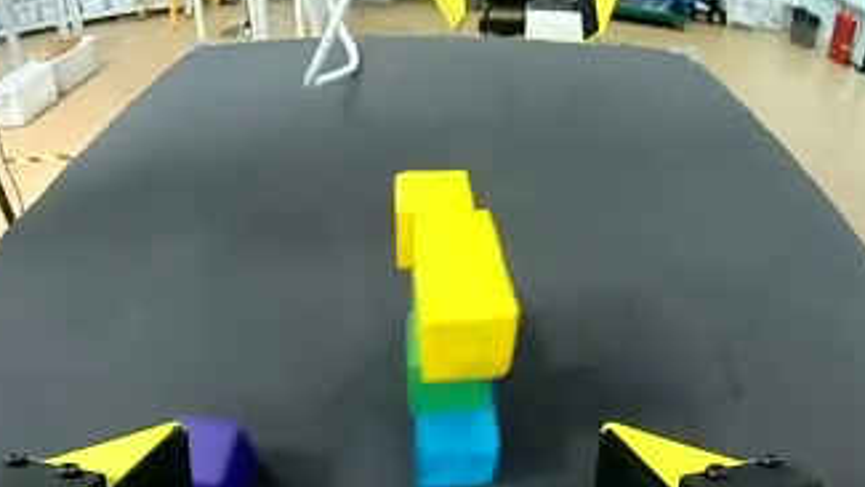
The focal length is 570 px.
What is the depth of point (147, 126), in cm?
50.5
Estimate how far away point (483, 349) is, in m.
0.18
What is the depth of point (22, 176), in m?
2.03
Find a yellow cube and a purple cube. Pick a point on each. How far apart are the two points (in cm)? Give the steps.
Yellow cube: at (464, 294), depth ≈ 18.3 cm
Purple cube: at (222, 453), depth ≈ 19.5 cm
Difference across the image ≈ 11.0 cm
Depth difference = 19.5 − 18.3 = 1.2 cm
Straight-line distance = √(difference across the image² + depth difference²) = √(11.0² + 1.2²) = 11.1 cm
